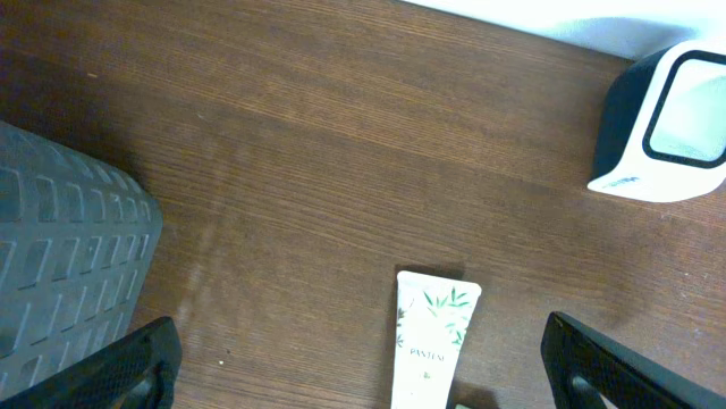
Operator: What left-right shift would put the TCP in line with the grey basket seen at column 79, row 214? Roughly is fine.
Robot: 17 centimetres left
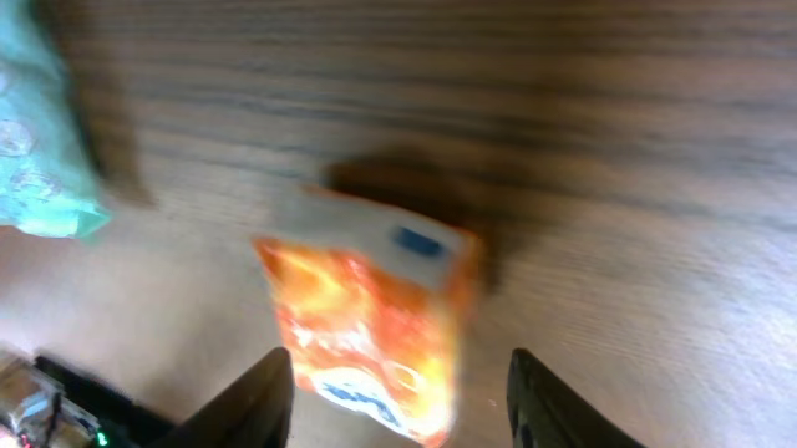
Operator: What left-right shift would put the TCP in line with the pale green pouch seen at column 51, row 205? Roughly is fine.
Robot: 12 centimetres left
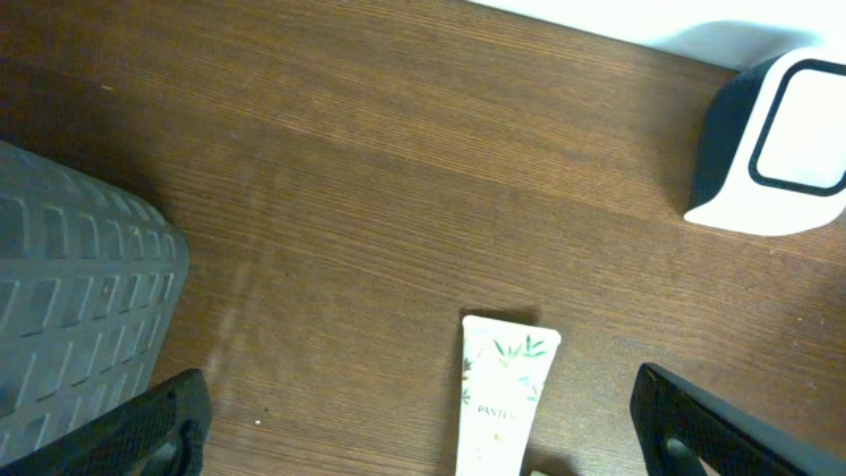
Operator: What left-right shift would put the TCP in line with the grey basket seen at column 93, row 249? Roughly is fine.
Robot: 17 centimetres left
